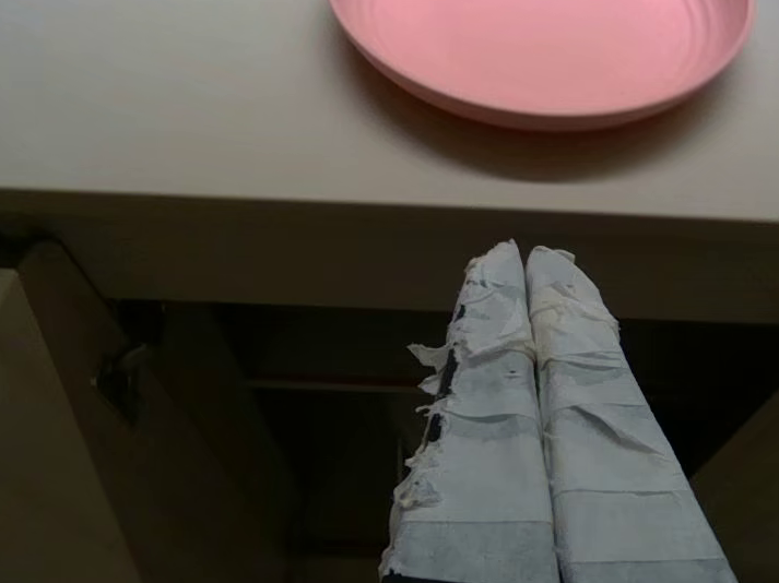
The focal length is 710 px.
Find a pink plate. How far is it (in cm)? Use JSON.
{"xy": [553, 21], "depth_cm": 33.4}
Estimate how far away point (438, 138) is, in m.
0.294
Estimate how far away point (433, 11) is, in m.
0.332
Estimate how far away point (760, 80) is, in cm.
32.2
